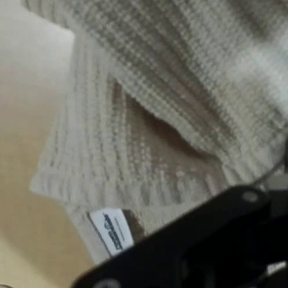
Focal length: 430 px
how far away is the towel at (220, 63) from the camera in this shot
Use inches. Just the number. 6.1
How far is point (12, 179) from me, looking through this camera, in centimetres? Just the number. 24.6
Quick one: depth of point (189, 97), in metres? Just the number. 0.157
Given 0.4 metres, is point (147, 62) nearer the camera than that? Yes.
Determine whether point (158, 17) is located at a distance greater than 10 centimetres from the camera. Yes.
